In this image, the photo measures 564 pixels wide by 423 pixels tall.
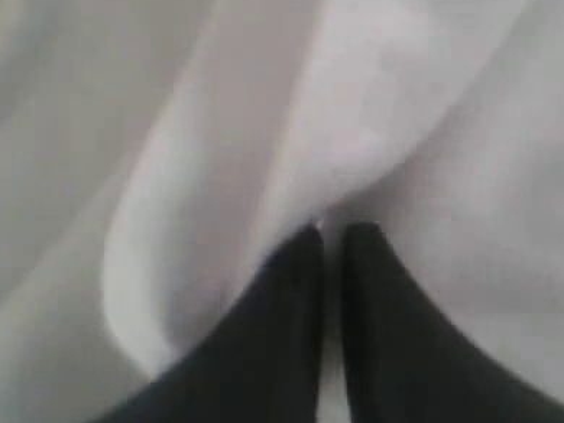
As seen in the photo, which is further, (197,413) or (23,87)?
(23,87)

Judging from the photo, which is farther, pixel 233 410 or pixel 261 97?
pixel 261 97

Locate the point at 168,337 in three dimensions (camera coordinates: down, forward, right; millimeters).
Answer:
(23, 137, -21)

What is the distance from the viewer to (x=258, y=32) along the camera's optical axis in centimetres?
12.6

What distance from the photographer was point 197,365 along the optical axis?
85 mm

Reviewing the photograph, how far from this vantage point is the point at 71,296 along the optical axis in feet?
0.46

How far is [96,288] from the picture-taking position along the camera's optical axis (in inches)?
5.43

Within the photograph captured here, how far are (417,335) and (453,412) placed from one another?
17mm

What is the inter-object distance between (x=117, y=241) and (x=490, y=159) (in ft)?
0.23

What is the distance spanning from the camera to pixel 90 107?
0.13 m

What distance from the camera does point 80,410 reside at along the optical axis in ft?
0.47

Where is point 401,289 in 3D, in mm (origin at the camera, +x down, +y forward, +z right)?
(11, 101, 17)

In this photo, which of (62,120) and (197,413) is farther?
(62,120)

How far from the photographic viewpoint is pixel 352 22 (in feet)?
0.40

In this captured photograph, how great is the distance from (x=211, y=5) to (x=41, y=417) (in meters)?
0.09

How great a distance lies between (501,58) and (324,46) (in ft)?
0.10

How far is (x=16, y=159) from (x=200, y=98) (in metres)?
0.04

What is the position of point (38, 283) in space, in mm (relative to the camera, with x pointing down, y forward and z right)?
(13, 140, -46)

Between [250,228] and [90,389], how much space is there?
0.146 feet

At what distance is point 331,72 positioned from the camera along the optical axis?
0.401ft

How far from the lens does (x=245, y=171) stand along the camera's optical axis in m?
0.13
